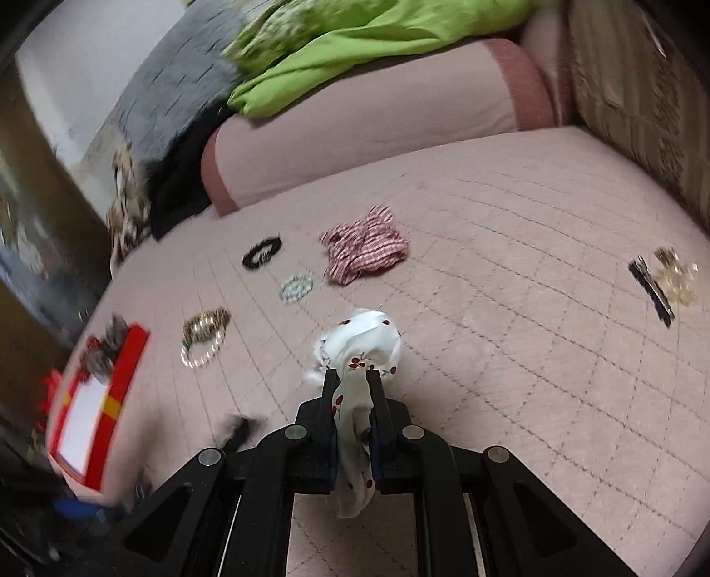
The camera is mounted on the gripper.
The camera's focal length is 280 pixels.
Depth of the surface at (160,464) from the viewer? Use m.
0.180 m
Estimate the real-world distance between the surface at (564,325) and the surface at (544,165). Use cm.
25.4 cm
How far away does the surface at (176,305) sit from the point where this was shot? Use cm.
37.4 cm
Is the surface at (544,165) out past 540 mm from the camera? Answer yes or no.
no
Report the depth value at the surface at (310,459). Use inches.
2.8 in
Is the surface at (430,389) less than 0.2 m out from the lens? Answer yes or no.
yes
